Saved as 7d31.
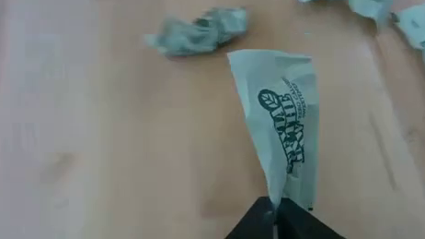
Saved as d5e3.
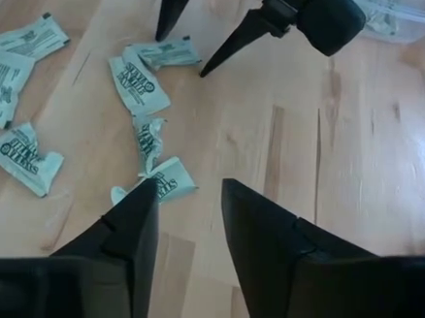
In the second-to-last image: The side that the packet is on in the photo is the right.
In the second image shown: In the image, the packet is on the left.
